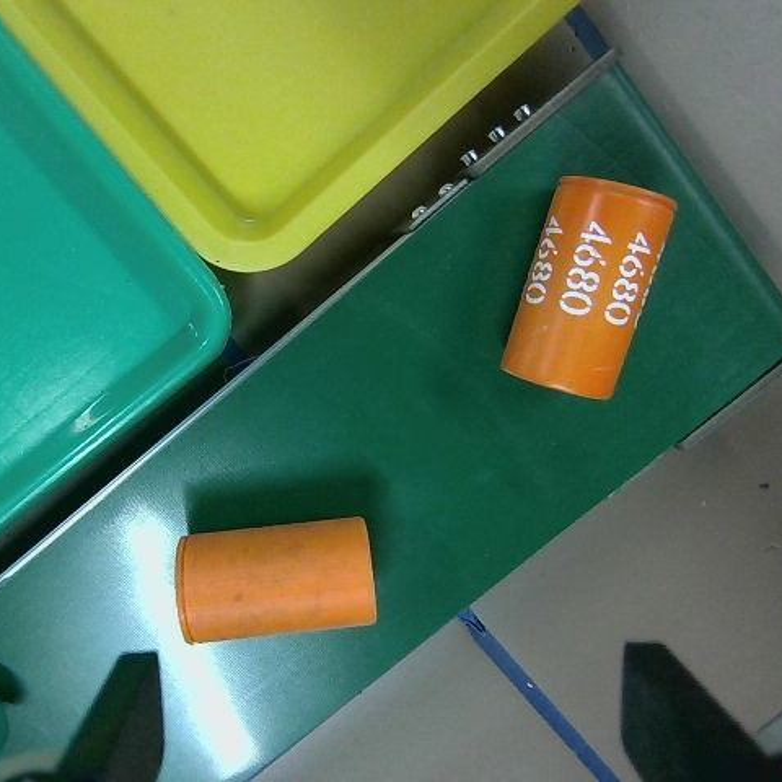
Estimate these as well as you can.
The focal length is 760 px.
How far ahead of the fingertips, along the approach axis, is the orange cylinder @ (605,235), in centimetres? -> The axial distance from the jaws to the orange cylinder @ (605,235) is 14.5 cm.
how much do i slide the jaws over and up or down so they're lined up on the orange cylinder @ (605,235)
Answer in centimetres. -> Getting the TCP in line with the orange cylinder @ (605,235) takes 9.4 cm to the right and 10.3 cm up.
